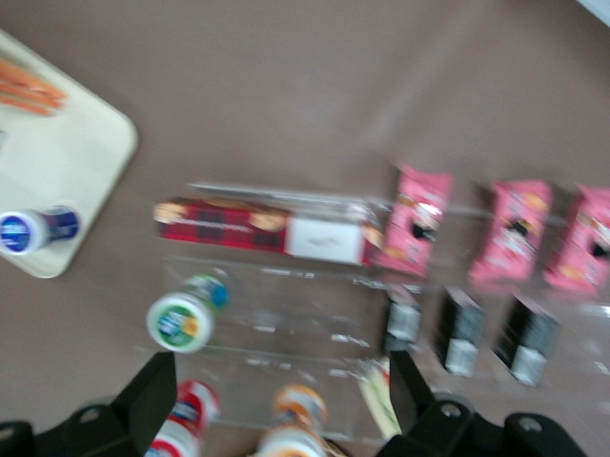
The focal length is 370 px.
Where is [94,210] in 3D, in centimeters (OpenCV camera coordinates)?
(-30.3, -2.6, 51.6)

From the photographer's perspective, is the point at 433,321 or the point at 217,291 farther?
the point at 433,321

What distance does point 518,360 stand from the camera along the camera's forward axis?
14.29 inches

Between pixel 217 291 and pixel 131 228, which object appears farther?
pixel 131 228

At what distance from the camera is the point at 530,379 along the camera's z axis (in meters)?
0.365

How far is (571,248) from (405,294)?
20.8cm

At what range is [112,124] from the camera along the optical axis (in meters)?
0.494

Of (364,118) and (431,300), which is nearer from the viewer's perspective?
(364,118)

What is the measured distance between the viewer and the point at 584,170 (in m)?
0.466

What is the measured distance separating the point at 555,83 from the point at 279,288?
17.33 inches

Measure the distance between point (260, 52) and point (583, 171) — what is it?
44.1 centimetres

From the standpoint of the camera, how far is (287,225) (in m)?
0.386

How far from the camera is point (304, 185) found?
491 mm

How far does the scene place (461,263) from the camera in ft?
1.620

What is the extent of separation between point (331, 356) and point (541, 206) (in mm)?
332

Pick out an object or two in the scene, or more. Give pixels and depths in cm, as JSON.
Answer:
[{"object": "tray", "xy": [68, 161], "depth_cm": 50.6}, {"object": "sandwich", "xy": [30, 90], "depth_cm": 45.9}]

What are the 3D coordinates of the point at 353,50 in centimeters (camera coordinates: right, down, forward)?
(5.5, -22.5, 46.0)

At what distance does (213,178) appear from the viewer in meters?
0.498
